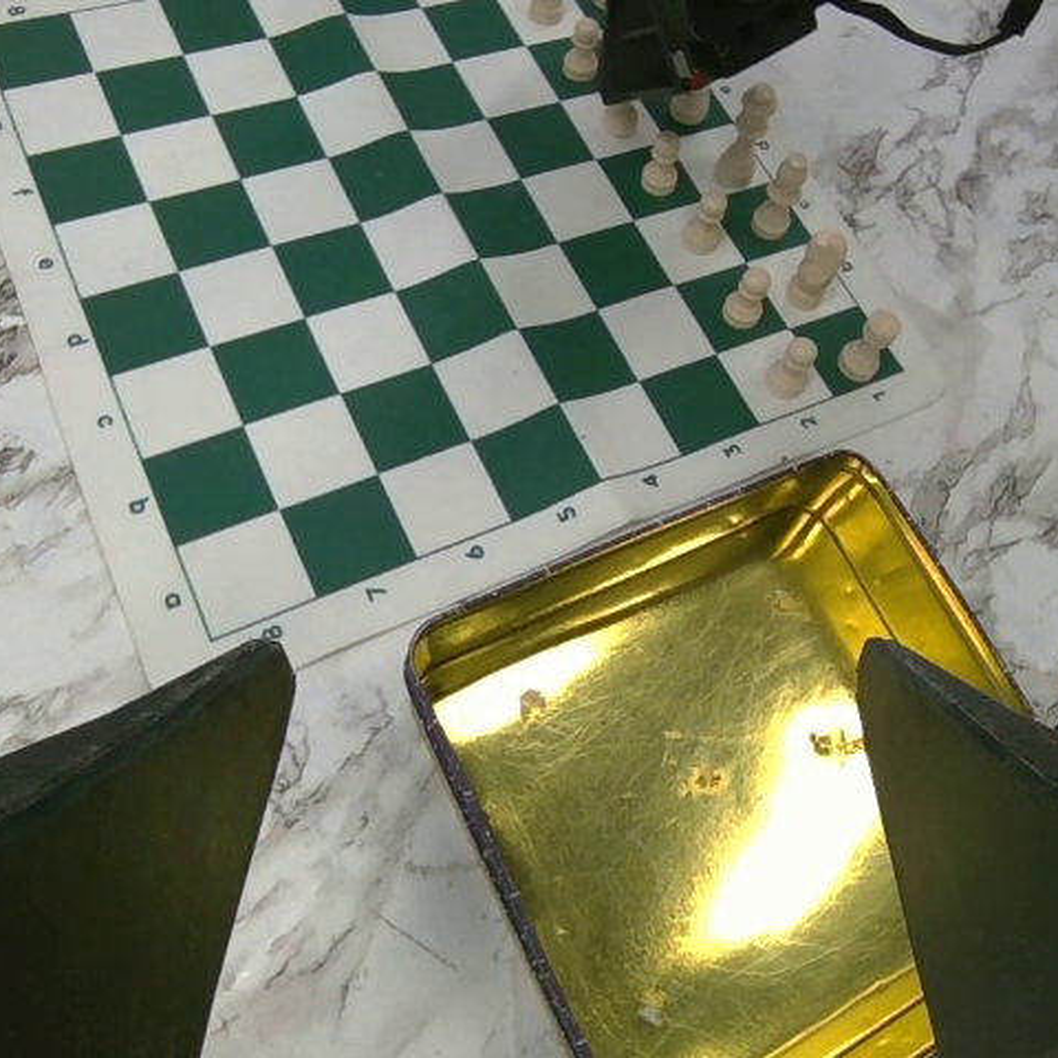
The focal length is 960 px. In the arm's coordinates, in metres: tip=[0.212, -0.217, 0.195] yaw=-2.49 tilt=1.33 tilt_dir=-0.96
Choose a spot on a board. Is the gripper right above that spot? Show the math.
Board: at (404, 373)
Spot straight below the gripper: (508, 838)
Offset right in the picture ≈ -0.048 m
Offset up in the picture ≈ 0.171 m
Picture right, in the arm's axes = (cos(yaw), sin(yaw)) = (cos(-2.49), sin(-2.49)) = (-0.795, -0.606)
Picture up, in the arm's axes = (-sin(yaw), cos(yaw)) = (0.606, -0.795)
Move = offset right * picture right + offset up * picture up = -0.048 * (-0.795, -0.606) + 0.171 * (0.606, -0.795) = (0.142, -0.107) m
Target = tip + move = (0.212, -0.217) + (0.142, -0.107) = (0.354, -0.324) m
Distance to move = sqrt(0.142^2 + (-0.107)^2) = 0.178 m
Lined up (within 0.02 m)? 0.178 >= 0.02, so no
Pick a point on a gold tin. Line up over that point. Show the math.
Gold tin: at (638, 684)
Spot straight below the gripper: (508, 838)
Offset right in the picture ≈ 0.042 m
Offset up in the picture ≈ 0.052 m
Picture right, in the arm's axes = (cos(yaw), sin(yaw)) = (cos(-2.49), sin(-2.49)) = (-0.795, -0.606)
Picture up, in the arm's axes = (-sin(yaw), cos(yaw)) = (0.606, -0.795)
Move = offset right * picture right + offset up * picture up = 0.042 * (-0.795, -0.606) + 0.052 * (0.606, -0.795) = (-0.002, -0.067) m
Target = tip + move = (0.212, -0.217) + (-0.002, -0.067) = (0.210, -0.284) m
Distance to move = sqrt((-0.002)^2 + (-0.067)^2) = 0.067 m
Lined up to begin with (within 0.02 m)? 0.067 >= 0.02, so no
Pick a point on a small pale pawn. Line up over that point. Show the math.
Small pale pawn: at (858, 362)
Spot straight below the gripper: (508, 838)
Offset right in the picture ≈ 0.137 m
Offset up in the picture ≈ 0.192 m
Picture right, in the arm's axes = (cos(yaw), sin(yaw)) = (cos(-2.49), sin(-2.49)) = (-0.795, -0.606)
Picture up, in the arm's axes = (-sin(yaw), cos(yaw)) = (0.606, -0.795)
Move = offset right * picture right + offset up * picture up = 0.137 * (-0.795, -0.606) + 0.192 * (0.606, -0.795) = (0.007, -0.236) m
Target = tip + move = (0.212, -0.217) + (0.007, -0.236) = (0.219, -0.453) m
Distance to move = sqrt(0.007^2 + (-0.236)^2) = 0.236 m
Lined up to begin with (within 0.02 m)? 0.236 >= 0.02, so no
